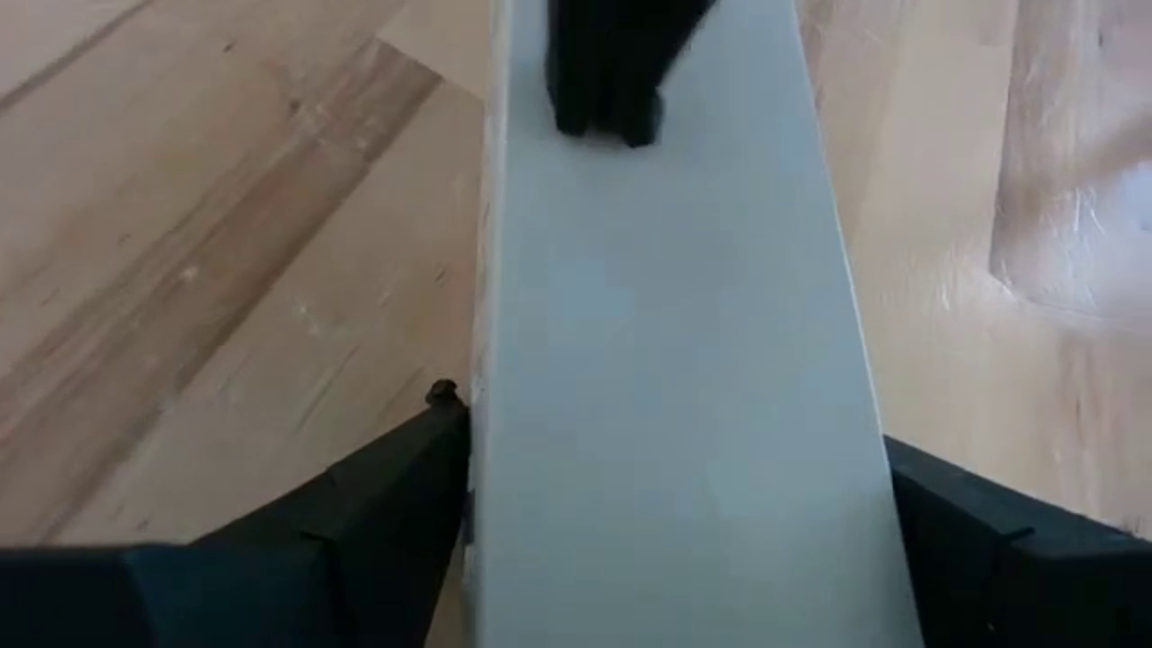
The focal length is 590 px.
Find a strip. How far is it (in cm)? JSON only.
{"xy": [666, 360], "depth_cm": 7.6}
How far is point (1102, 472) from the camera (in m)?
0.145
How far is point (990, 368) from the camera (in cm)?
14.8
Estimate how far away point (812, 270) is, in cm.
8.5
